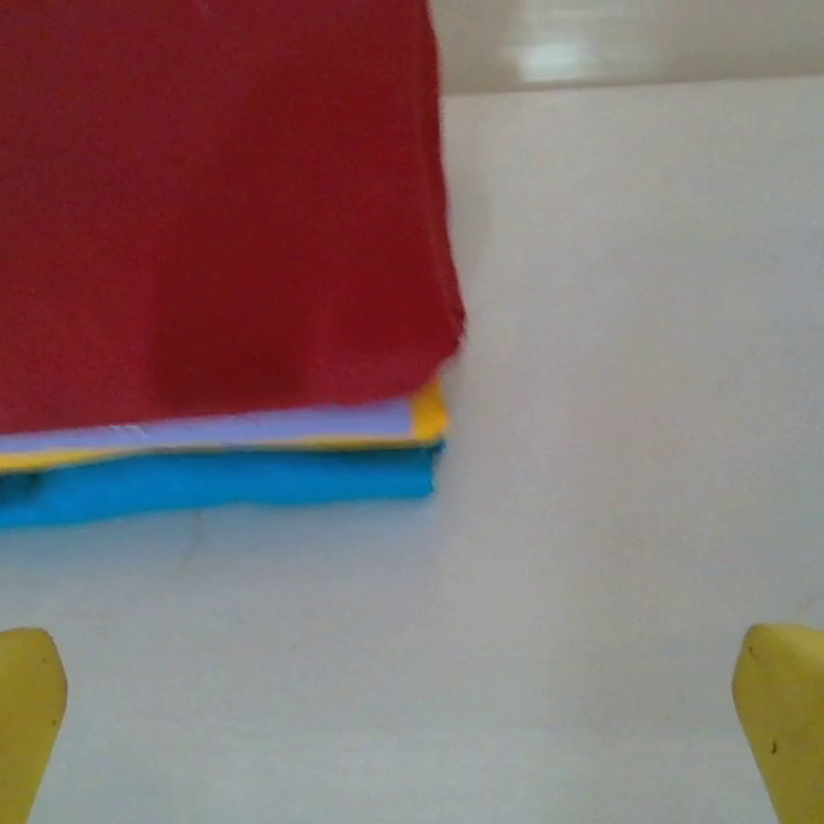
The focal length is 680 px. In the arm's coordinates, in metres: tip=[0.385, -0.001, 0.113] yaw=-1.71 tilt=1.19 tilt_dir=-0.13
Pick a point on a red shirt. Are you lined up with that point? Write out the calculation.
Red shirt: pixel (127, 189)
Where the gripper would land if lowered vertically: (414, 820)
Error right in the image ≈ -0.071 m
Error up in the image ≈ 0.129 m
Image right, in the arm's axes = (cos(yaw), sin(yaw)) = (cos(-1.71), sin(-1.71)) = (-0.139, -0.990)
Image up, in the arm's axes = (-sin(yaw), cos(yaw)) = (0.990, -0.139)
Move = error right × image right + error up × image up = -0.071 × (-0.139, -0.990) + 0.129 × (0.990, -0.139) = (0.138, 0.052) m
Goal = tip + move = (0.385, -0.001) + (0.138, 0.052) = (0.523, 0.051) m
Distance to move = √(0.138² + 0.052²) = 0.147 m
Lined up (within 0.02 m)? 0.147 ≥ 0.02, so no
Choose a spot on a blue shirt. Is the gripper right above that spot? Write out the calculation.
Blue shirt: pixel (179, 484)
Where the gripper would land if lowered vertically: (414, 820)
Error right in the image ≈ -0.069 m
Error up in the image ≈ 0.087 m
Image right, in the arm's axes = (cos(yaw), sin(yaw)) = (cos(-1.71), sin(-1.71)) = (-0.139, -0.990)
Image up, in the arm's axes = (-sin(yaw), cos(yaw)) = (0.990, -0.139)
Move = error right × image right + error up × image up = -0.069 × (-0.139, -0.990) + 0.087 × (0.990, -0.139) = (0.096, 0.056) m
Goal = tip + move = (0.385, -0.001) + (0.096, 0.056) = (0.481, 0.055) m
Distance to move = √(0.096² + 0.056²) = 0.111 m
Lined up (within 0.02 m)? 0.111 ≥ 0.02, so no
